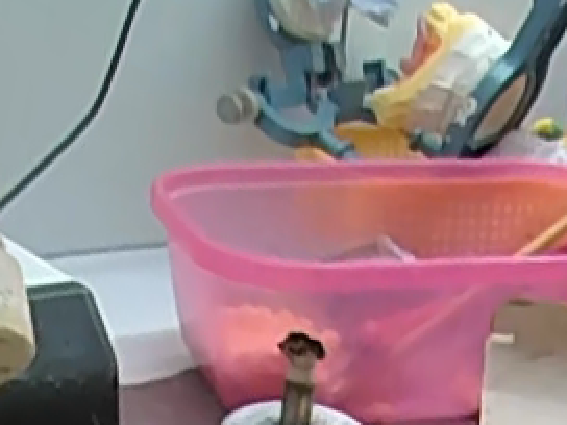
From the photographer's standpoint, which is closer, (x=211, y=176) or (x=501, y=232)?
(x=211, y=176)

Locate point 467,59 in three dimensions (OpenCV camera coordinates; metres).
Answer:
(0.082, -0.068, 0.510)

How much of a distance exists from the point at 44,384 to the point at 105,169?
0.462 m

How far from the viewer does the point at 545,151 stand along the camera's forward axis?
20.46 inches

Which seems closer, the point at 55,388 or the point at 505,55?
the point at 55,388

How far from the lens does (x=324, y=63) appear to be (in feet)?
1.906

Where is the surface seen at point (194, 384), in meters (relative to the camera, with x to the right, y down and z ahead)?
(-0.032, 0.061, 0.416)

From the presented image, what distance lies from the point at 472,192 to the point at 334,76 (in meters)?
0.131

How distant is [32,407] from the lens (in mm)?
273

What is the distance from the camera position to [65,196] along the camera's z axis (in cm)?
74.0

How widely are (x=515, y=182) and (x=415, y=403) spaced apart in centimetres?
13.1

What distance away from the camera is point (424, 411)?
0.399 m

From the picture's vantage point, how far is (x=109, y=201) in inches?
29.34

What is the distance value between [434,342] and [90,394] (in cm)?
16.8

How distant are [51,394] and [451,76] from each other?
0.286 m

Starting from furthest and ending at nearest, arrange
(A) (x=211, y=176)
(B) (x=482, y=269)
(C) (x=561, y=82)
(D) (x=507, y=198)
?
1. (C) (x=561, y=82)
2. (D) (x=507, y=198)
3. (A) (x=211, y=176)
4. (B) (x=482, y=269)

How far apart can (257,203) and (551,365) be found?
18.1 centimetres

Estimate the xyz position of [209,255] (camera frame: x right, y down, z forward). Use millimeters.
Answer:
(-23, 13, 360)

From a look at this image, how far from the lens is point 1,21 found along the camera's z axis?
1071mm

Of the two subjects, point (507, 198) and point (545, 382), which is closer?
point (545, 382)

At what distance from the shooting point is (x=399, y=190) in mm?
475

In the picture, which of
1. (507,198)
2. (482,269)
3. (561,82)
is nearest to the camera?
(482,269)

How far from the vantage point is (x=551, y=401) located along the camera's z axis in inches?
11.75
